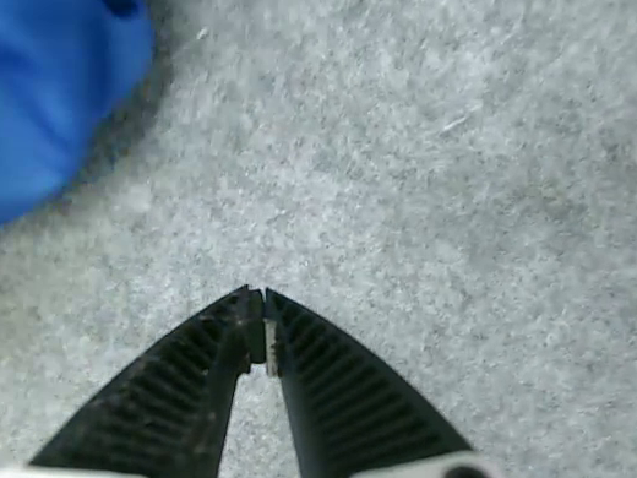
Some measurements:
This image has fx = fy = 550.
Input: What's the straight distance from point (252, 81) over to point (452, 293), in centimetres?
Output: 9.9 centimetres.
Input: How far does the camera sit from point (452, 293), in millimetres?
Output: 196 millimetres.
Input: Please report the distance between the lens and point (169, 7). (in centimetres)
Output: 15.9 centimetres.
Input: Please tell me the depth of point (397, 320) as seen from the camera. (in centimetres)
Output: 20.1 centimetres.
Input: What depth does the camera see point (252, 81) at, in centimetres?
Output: 16.7 centimetres.
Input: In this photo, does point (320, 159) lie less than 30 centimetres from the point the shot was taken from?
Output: Yes.
